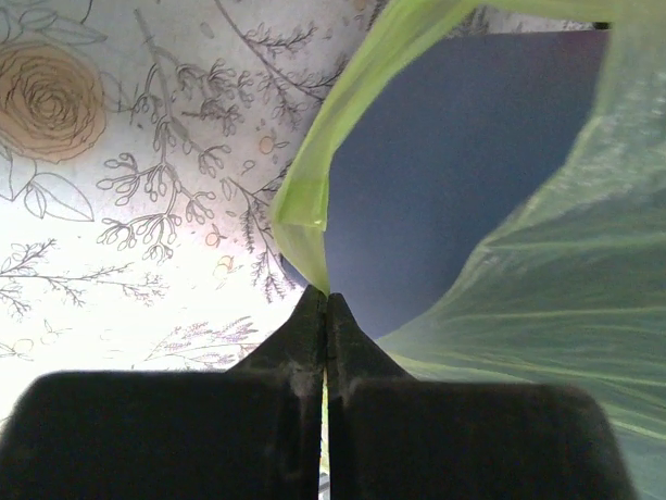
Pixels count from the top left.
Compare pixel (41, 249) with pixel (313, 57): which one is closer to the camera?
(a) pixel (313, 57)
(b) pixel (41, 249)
b

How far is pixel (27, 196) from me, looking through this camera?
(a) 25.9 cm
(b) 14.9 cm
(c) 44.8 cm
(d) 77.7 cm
b

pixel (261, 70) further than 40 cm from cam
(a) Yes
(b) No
b

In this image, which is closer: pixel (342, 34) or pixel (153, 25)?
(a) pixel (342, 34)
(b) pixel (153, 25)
b

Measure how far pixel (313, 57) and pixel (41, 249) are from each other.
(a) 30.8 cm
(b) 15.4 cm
b

